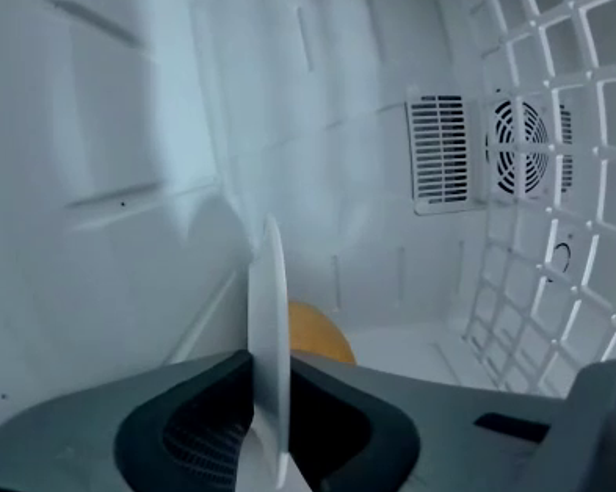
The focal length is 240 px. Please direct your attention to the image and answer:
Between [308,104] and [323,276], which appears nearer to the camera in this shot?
[308,104]

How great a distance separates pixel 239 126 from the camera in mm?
165

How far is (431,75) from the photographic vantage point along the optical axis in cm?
15.9

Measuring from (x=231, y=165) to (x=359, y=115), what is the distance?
10.9 centimetres

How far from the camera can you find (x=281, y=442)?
0.083 m

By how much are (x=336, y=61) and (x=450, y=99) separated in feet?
0.324

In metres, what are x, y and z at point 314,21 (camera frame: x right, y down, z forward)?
(0.013, -0.168, 0.138)

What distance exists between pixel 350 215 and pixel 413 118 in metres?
0.094

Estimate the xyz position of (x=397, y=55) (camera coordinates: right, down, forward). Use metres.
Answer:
(0.076, -0.143, 0.152)

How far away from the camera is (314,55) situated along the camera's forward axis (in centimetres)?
14.9

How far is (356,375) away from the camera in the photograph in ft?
0.273

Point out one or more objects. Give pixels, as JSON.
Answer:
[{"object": "thin white plate", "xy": [267, 281]}, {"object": "fan vent", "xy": [516, 143]}, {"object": "orange rounded food", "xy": [320, 334]}, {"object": "white wire shelf", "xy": [566, 149]}]

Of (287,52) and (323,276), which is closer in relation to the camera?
(287,52)

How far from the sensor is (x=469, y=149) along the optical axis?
0.184 m

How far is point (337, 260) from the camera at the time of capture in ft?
0.703

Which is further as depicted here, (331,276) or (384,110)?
(331,276)

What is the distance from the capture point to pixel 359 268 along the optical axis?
8.57 inches

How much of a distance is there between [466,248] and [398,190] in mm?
91
